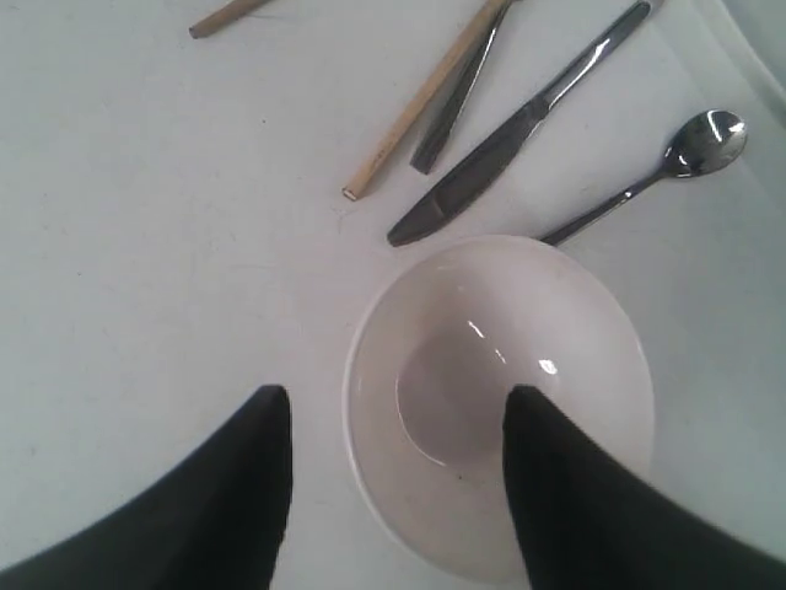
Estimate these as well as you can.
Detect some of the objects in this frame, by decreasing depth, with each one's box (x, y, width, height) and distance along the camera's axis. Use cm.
- metal spoon: [540, 109, 208, 137]; 30.6 cm
- metal knife: [388, 0, 274, 246]; 27.3 cm

